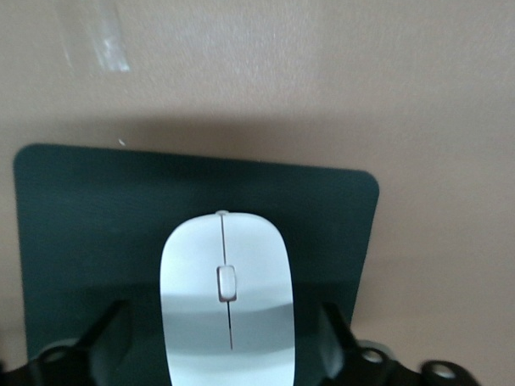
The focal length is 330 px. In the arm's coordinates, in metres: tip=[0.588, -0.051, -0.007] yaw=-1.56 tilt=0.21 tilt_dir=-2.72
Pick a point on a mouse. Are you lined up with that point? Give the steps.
Mouse: at (226, 305)
Going straight down, the gripper lands at: (225, 310)
Error right in the image: about 0.000 m
Error up in the image: about 0.016 m
Image right, in the arm's axes = (cos(yaw), sin(yaw)) = (cos(-1.56), sin(-1.56)) = (0.011, -1.000)
Image up, in the arm's axes = (-sin(yaw), cos(yaw)) = (1.000, 0.011)
Move = error right * image right + error up * image up = 0.000 * (0.011, -1.000) + 0.016 * (1.000, 0.011) = (0.016, 0.000) m
Goal = tip + move = (0.588, -0.051) + (0.016, 0.000) = (0.604, -0.051) m
Distance to move = sqrt(0.016^2 + 0.000^2) = 0.016 m
Lined up (within 0.02 m)? 0.016 < 0.02, so yes
